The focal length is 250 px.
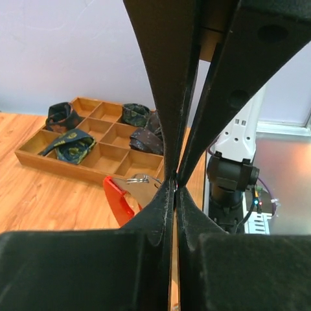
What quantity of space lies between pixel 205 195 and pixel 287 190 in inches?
7.36

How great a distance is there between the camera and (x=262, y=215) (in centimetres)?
50.2

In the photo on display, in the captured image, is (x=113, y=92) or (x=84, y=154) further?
(x=113, y=92)

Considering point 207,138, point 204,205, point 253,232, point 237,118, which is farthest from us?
point 204,205

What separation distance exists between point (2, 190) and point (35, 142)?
0.452 feet

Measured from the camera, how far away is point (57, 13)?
64.4 centimetres

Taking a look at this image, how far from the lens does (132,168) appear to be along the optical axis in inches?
23.90

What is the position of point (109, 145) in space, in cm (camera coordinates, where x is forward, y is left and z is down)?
(61.3, 10.9, -2.2)

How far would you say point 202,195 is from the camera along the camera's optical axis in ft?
1.796

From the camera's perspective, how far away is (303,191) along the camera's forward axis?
540 mm

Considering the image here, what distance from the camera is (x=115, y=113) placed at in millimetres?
756

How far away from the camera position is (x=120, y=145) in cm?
66.7

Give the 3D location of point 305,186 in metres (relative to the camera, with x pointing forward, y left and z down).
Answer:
(0.550, -0.344, 0.071)

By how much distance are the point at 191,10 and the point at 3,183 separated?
0.653 metres

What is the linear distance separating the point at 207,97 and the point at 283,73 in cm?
64.7

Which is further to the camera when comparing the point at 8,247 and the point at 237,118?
the point at 237,118

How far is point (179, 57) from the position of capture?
0.272 feet
